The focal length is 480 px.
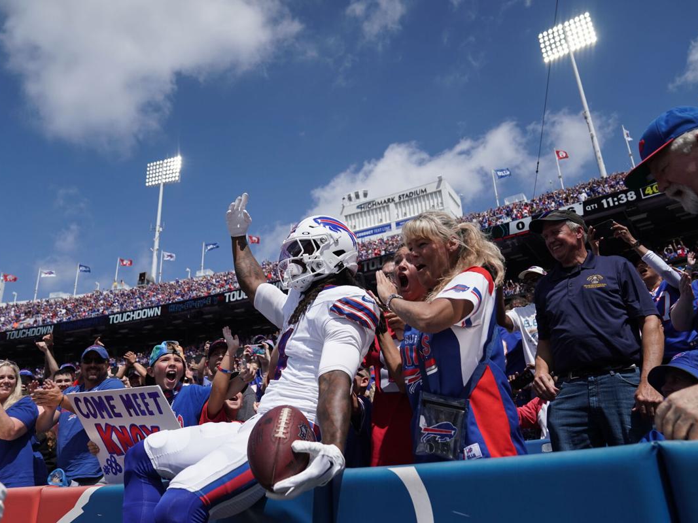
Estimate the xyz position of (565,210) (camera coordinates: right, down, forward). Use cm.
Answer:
(158, -37, 354)

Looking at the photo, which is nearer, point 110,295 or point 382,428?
point 382,428

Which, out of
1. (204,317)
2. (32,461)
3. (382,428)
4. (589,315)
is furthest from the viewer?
(204,317)

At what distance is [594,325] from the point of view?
2956 mm

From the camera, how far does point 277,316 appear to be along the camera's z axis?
2823 mm

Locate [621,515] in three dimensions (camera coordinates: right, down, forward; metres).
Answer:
(0.68, 0.64, 1.22)

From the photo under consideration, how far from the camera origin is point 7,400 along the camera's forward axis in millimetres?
4619

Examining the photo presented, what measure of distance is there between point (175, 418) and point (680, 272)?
14.8ft

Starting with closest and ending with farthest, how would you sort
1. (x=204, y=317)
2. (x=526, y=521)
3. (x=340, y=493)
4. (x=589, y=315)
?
(x=526, y=521), (x=340, y=493), (x=589, y=315), (x=204, y=317)

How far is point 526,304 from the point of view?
7470 millimetres

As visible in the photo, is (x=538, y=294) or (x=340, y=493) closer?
(x=340, y=493)

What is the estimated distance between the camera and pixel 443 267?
2538mm

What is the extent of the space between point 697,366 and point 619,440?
57 centimetres

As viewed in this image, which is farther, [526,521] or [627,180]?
[627,180]

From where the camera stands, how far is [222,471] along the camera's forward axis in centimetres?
166

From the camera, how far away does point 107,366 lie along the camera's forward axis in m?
5.03

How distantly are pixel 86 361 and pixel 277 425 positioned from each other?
416 cm

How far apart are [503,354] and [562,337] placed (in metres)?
0.92

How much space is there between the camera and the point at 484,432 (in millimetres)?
1959

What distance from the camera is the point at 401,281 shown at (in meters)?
2.70

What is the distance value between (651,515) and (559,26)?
3655 centimetres

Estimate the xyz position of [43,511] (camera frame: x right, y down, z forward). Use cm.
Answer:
(-162, 133, 253)

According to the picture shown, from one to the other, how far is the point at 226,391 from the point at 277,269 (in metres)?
1.61
